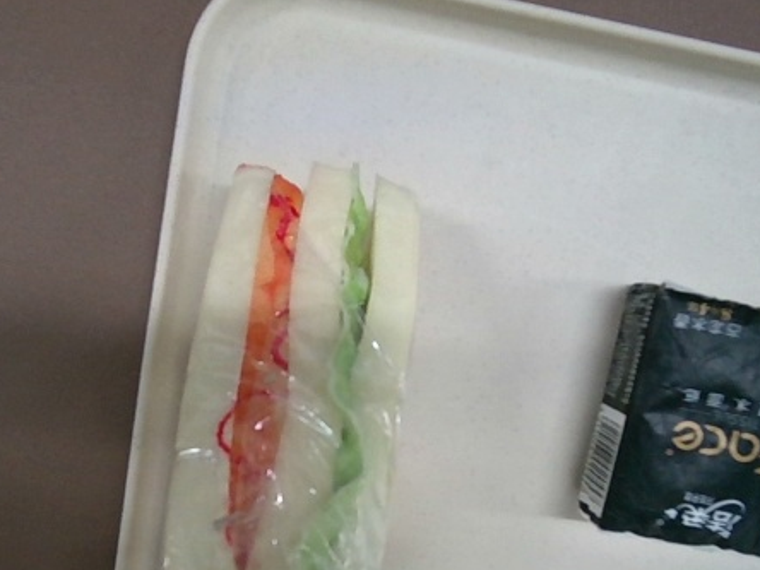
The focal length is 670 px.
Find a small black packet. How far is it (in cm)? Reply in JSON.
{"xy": [706, 418], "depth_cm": 18.7}
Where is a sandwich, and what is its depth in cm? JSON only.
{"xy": [283, 504], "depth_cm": 12.7}
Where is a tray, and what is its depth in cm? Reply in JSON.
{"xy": [541, 178], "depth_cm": 20.5}
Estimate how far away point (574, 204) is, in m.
0.21
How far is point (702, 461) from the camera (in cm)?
18.8
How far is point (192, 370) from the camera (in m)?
0.14
